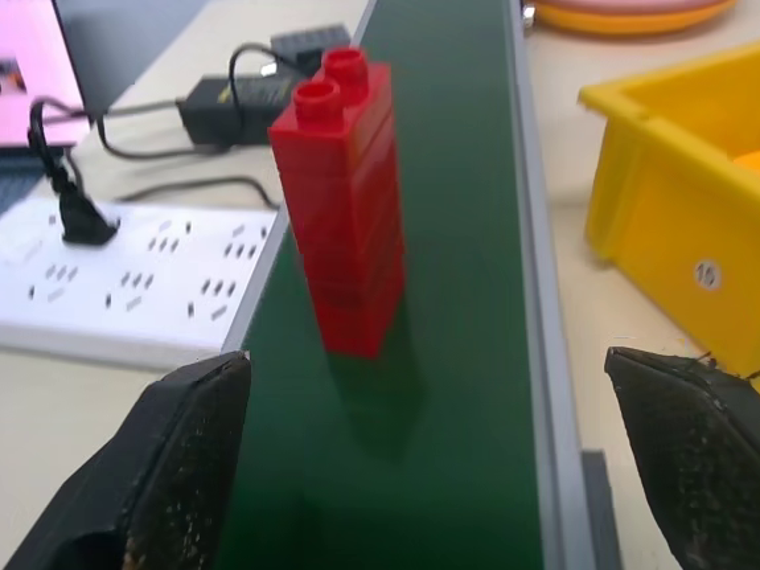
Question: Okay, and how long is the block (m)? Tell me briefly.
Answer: around 0.075 meters

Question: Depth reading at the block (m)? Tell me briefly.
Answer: Around 0.121 meters.

